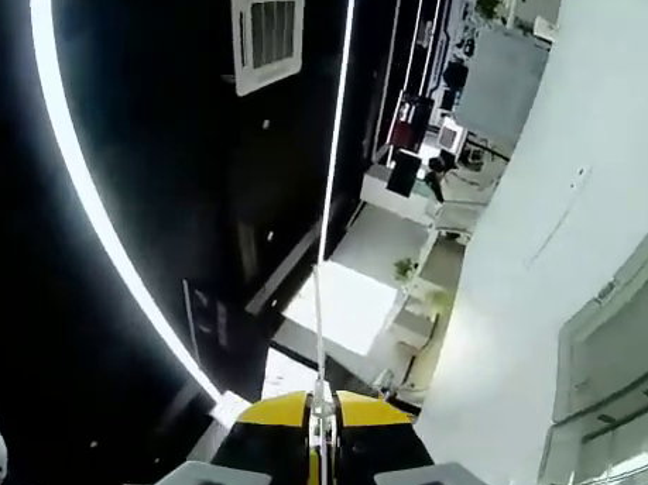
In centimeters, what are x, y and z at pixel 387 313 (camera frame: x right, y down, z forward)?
(113.3, 125.1, 508.4)

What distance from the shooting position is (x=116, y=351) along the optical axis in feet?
6.455

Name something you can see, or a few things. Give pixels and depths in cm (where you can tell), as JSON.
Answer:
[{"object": "divider", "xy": [318, 340]}, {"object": "square air vent", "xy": [267, 33], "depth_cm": 209.6}]

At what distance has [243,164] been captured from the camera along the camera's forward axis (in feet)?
9.298

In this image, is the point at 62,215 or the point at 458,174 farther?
the point at 458,174

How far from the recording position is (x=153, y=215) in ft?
6.731

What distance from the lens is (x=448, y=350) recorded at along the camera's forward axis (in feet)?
2.747

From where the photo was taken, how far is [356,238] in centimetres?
609.4

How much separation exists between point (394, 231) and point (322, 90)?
3418 millimetres

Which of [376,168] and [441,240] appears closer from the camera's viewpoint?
[441,240]

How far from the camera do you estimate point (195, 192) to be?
2395 millimetres

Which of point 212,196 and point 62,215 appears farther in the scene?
point 212,196

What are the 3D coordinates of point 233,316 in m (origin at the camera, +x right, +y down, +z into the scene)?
(-0.283, 0.231, 0.884)

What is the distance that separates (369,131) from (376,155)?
0.938 metres

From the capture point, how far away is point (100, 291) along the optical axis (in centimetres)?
172.7

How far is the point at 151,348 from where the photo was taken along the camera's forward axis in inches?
93.28

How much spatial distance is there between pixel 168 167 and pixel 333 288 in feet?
13.162

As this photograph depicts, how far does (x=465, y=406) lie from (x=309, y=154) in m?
3.784
